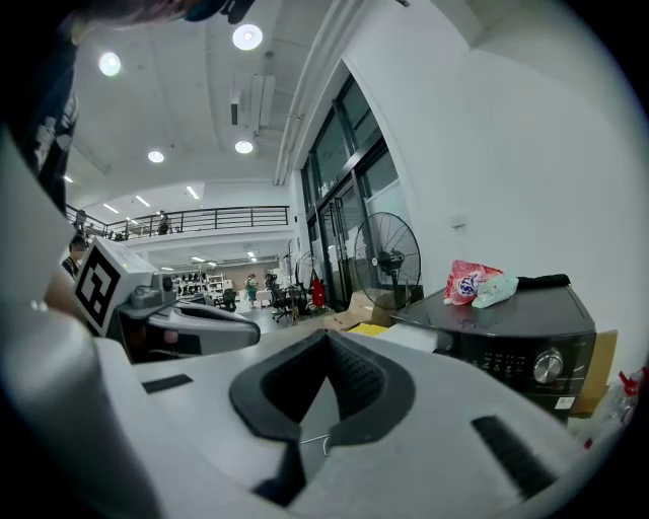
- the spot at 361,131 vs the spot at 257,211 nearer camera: spot at 361,131
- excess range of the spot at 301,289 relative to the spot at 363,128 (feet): 5.4
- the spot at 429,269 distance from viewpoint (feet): 3.5
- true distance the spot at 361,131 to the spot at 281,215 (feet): 12.9
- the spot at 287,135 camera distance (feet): 11.7
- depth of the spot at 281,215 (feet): 17.6
